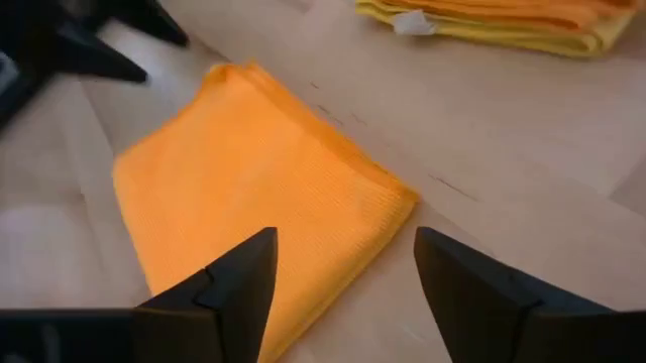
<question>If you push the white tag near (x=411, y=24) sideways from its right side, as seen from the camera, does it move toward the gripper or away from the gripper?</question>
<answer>Toward the gripper.</answer>
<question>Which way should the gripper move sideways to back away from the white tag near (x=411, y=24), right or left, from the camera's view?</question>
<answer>Left.</answer>
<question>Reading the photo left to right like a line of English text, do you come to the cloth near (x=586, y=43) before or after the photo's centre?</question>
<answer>After.</answer>
